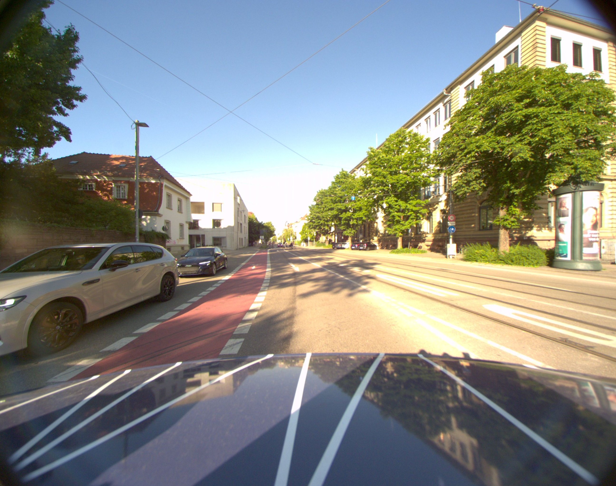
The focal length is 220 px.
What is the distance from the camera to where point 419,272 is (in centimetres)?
1129

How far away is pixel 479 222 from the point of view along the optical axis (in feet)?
72.2

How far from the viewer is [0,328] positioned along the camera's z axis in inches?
105

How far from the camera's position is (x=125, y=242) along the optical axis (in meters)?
15.2

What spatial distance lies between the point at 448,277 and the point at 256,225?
75169mm

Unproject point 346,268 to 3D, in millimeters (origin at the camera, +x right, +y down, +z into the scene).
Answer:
(2245, 1407, 12955)

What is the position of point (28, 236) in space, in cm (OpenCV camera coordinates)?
(-1171, -35, 903)

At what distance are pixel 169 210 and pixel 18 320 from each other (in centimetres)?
2454

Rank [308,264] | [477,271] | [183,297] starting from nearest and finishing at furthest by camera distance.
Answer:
[183,297] < [477,271] < [308,264]

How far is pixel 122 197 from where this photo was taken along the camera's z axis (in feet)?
68.7

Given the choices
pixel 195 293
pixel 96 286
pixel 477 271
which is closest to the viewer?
pixel 96 286

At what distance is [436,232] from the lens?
27803mm

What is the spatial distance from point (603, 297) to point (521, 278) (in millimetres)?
3342

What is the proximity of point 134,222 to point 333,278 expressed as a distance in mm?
15117

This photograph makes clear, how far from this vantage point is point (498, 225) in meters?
14.6

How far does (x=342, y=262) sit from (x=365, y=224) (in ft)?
112

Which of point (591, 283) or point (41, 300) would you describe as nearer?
point (41, 300)

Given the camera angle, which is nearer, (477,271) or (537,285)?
(537,285)

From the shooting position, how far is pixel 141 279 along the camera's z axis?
513cm

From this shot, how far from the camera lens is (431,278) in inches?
379

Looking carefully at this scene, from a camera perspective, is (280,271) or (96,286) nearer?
(96,286)

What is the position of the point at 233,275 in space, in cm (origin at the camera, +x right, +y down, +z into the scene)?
(-397, 158, 1137)

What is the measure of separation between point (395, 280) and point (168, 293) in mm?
8266
